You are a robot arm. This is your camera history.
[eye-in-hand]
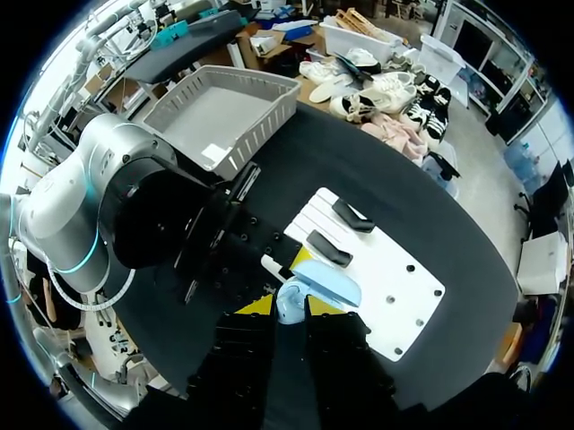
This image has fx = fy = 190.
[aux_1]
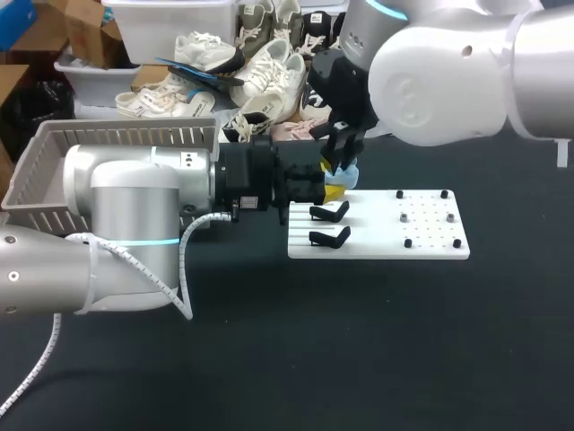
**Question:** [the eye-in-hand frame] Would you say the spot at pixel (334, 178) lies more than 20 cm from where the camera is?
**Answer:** Yes

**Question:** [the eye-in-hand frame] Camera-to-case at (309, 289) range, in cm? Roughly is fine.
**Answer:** 11 cm

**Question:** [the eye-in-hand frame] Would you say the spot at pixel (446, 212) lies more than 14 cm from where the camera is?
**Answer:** Yes

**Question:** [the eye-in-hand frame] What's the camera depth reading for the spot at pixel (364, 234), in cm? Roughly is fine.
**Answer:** 28 cm

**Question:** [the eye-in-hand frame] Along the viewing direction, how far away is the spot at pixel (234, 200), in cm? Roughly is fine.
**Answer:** 14 cm

